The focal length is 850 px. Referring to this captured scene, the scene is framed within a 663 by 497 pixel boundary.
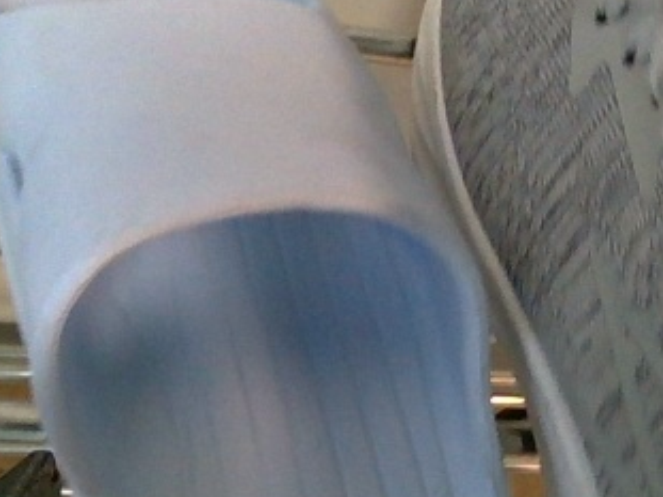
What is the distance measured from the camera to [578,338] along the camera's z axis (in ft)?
0.52

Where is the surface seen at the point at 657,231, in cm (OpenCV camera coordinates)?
(5.4, -0.3, 14.0)

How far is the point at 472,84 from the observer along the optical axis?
0.655 feet

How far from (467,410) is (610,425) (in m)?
0.03

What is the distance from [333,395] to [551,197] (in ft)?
0.20

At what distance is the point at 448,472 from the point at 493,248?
0.165ft

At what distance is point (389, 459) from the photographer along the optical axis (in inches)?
6.48

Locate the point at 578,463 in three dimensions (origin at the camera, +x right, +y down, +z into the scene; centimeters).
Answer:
(4.5, 4.0, 15.3)

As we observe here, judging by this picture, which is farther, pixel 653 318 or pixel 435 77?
pixel 435 77

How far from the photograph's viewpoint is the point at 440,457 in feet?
0.53

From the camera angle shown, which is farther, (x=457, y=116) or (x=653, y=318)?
(x=457, y=116)

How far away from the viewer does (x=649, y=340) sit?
141mm

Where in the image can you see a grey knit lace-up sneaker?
[642, 237]

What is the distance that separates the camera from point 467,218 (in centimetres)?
19.1

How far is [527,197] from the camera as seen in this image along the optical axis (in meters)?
0.18

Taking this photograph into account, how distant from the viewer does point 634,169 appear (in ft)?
0.48

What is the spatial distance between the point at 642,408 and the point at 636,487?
1.3cm

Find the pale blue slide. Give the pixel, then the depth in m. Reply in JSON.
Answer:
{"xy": [235, 346], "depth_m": 0.174}
